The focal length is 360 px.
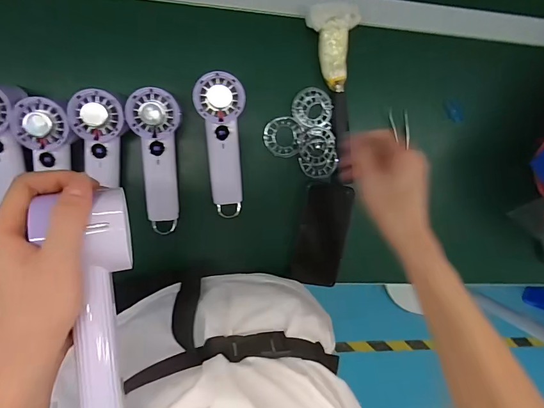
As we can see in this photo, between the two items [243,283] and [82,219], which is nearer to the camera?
[82,219]

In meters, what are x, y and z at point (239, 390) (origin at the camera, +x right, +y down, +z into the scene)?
(-0.025, 0.143, 0.277)

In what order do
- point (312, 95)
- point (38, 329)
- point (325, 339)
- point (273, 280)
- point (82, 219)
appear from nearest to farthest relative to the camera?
point (38, 329) → point (82, 219) → point (325, 339) → point (273, 280) → point (312, 95)

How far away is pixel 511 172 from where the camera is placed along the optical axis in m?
0.657

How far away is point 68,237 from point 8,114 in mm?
306

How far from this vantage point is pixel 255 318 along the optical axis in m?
0.365

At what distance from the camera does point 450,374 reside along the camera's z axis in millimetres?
341

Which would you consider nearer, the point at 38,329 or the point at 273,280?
the point at 38,329

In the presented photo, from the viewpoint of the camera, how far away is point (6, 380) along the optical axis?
0.702 feet

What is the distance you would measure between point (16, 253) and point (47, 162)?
27.8 centimetres

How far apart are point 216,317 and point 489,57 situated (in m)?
0.641

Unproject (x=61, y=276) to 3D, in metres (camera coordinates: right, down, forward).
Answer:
(-0.130, 0.045, 0.224)

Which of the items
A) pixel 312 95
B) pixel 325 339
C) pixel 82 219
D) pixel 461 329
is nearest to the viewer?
pixel 82 219

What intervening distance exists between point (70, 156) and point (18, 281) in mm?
301

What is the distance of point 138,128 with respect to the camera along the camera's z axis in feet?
1.502

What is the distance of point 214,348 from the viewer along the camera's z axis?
1.077ft

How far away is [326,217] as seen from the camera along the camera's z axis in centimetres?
83.2

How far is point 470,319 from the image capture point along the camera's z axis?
318mm

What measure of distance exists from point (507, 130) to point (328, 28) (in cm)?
39.1

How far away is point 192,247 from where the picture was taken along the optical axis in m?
0.567

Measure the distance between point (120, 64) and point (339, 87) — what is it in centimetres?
51.8

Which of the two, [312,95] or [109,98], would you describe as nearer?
[109,98]

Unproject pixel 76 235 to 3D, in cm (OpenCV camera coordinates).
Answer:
(-12.6, 2.0, 23.4)
